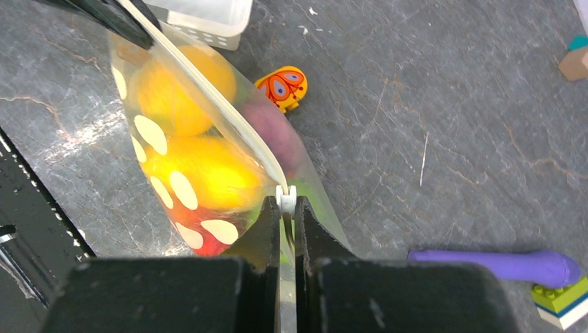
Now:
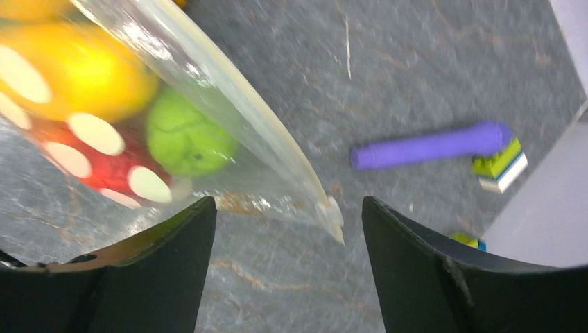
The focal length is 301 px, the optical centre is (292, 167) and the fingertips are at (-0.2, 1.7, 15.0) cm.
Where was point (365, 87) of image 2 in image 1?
[433, 195]
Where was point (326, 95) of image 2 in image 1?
[396, 196]
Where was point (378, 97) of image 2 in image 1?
[443, 207]
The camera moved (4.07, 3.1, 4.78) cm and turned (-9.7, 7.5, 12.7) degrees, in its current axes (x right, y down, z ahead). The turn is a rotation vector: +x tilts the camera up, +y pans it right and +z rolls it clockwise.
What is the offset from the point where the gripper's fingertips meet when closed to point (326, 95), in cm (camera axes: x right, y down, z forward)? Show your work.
Same point in image 1: (396, 196)
Lens distortion: small
With the camera's turn undone = (396, 196) rotated by (9.7, -7.5, -12.7) degrees = (352, 127)
Parallax in y = 127 - 95 = 32 px
Pixels from centre = 127 - 167 = -40 px
Depth = (focal length * move down - pixels from centre * move ahead) / parallax = (301 * 3.1 - (-40) * 4.78) / 32 = (933.1 - (-191.2)) / 32 = 1124.3 / 32 = 35.1 cm
Right of the camera = (x - centre x) * depth / focal length = (326 - 292) * 35.1 / 301 = 4.0 cm
Down from the camera = (y - centre y) * depth / focal length = (95 - 167) * 35.1 / 301 = -8.4 cm
Offset = (right, down, depth) - fingertips = (4.0, -8.4, 35.1) - (-0.2, 1.7, 15.0) = (4.2, -10.1, 20.1) cm
Between the fingers? no
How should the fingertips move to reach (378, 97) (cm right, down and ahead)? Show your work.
Same point in image 1: (443, 207)
Lens distortion: small
With the camera's turn undone = (443, 207) rotated by (9.7, -7.5, -12.7) degrees = (396, 127)
Parallax in y = 127 - 97 = 30 px
Pixels from centre = 127 - 167 = -40 px
Depth = (focal length * move down - pixels from centre * move ahead) / parallax = (301 * 3.1 - (-40) * 4.78) / 30 = (933.1 - (-191.2)) / 30 = 1124.3 / 30 = 37.5 cm
Right of the camera = (x - centre x) * depth / focal length = (378 - 292) * 37.5 / 301 = 10.7 cm
Down from the camera = (y - centre y) * depth / focal length = (97 - 167) * 37.5 / 301 = -8.7 cm
Offset = (right, down, depth) - fingertips = (10.7, -8.7, 37.5) - (-0.2, 1.7, 15.0) = (10.9, -10.4, 22.5) cm
Between the fingers? no
